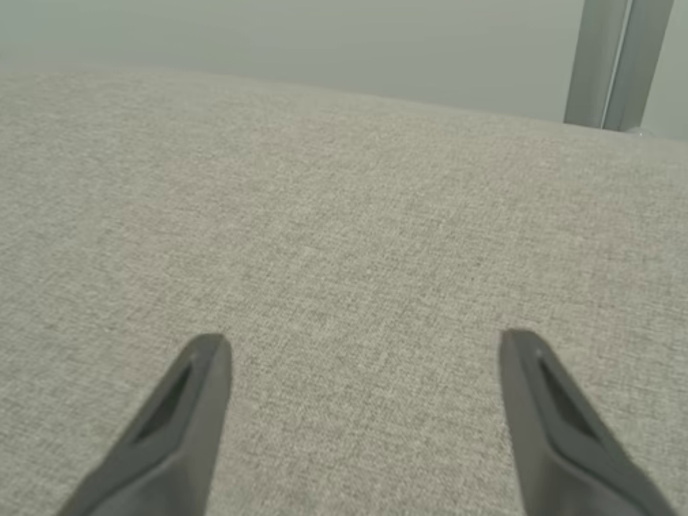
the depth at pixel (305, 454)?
I'd say 157 mm.

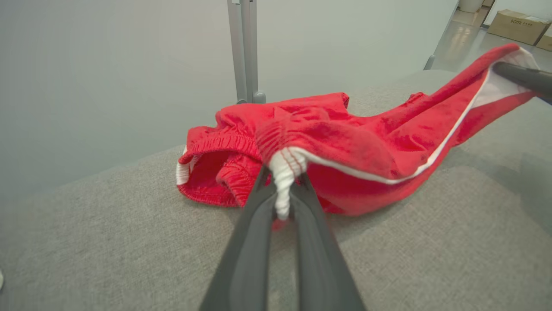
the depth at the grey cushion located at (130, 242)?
I'd say 141 mm.

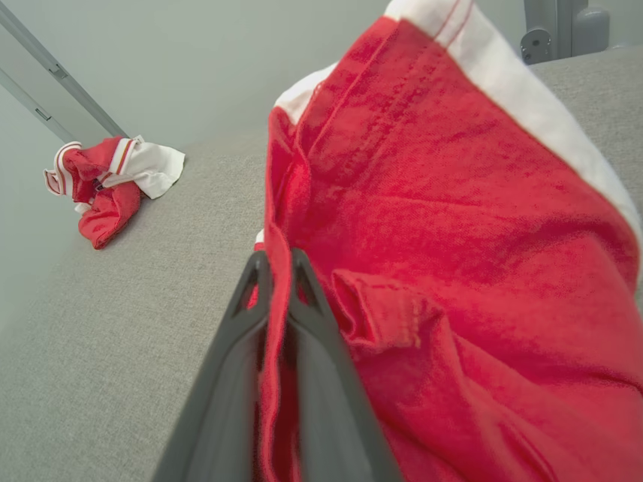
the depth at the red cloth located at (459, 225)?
I'd say 137 mm.

